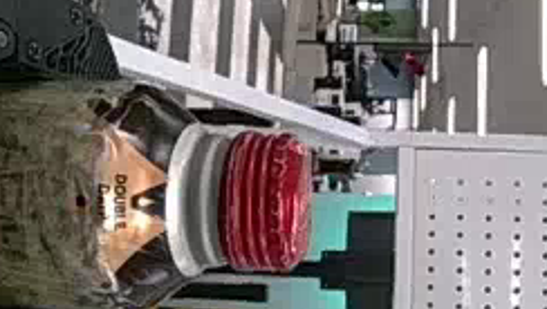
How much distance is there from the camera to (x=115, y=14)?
258.3 centimetres

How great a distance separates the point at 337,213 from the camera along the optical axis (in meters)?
2.160

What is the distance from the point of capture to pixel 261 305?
2.104 metres

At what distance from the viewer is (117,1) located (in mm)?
2595

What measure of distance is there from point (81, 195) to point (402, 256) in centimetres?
36.3

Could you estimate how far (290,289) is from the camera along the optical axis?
2085 mm

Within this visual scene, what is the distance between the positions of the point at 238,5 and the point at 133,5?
2.104 meters

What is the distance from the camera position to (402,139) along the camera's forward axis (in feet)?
1.459

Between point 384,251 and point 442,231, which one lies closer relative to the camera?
point 442,231

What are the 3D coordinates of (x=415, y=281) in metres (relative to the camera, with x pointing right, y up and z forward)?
(0.129, -0.115, 0.425)

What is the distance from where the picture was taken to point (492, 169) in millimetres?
429

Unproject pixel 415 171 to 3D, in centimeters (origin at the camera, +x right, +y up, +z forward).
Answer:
(13.1, -1.6, 43.9)

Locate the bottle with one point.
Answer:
(34, 198)

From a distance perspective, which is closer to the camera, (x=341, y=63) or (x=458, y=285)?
(x=458, y=285)

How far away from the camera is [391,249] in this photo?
1367 mm

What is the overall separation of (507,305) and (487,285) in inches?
0.95

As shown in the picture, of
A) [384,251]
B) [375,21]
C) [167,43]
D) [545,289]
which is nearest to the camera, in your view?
[545,289]

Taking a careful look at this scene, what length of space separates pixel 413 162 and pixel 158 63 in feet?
0.834
